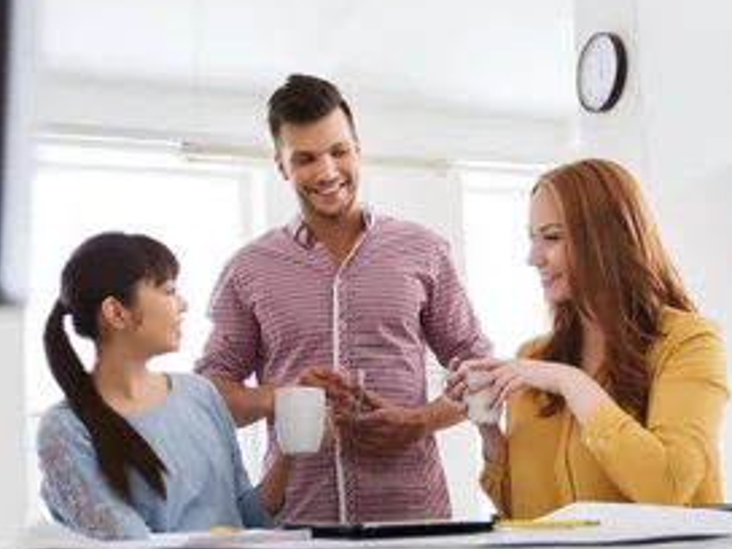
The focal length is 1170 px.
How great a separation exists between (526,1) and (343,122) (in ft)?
9.56

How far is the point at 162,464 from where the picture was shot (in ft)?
5.59

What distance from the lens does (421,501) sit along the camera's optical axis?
1.84 m

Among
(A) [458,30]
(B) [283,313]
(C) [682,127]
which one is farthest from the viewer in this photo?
(A) [458,30]

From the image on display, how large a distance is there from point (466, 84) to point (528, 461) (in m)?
4.19

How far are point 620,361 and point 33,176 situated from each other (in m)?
1.34

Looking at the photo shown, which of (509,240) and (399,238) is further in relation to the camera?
(509,240)

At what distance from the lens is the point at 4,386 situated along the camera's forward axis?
4.11m

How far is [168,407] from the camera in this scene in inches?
72.7

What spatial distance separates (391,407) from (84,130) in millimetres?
3715

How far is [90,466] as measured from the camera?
165cm

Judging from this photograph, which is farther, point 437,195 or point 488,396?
point 437,195

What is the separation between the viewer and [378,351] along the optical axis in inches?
76.2

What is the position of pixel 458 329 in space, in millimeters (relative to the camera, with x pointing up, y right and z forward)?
(-96, 160, 2035)

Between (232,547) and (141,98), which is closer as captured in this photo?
(232,547)

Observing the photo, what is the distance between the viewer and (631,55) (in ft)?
9.21

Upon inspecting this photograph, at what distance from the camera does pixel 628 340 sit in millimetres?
1592

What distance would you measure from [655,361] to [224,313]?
746 mm

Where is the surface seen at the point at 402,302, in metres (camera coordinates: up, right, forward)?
(-0.05, 0.06, 1.95)

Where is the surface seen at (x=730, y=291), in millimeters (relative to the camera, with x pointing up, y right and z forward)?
(-44, 874, 2844)

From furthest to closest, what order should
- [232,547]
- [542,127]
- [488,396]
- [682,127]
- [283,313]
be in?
1. [542,127]
2. [682,127]
3. [283,313]
4. [488,396]
5. [232,547]

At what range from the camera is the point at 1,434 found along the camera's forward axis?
4090mm

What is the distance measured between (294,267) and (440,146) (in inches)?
159
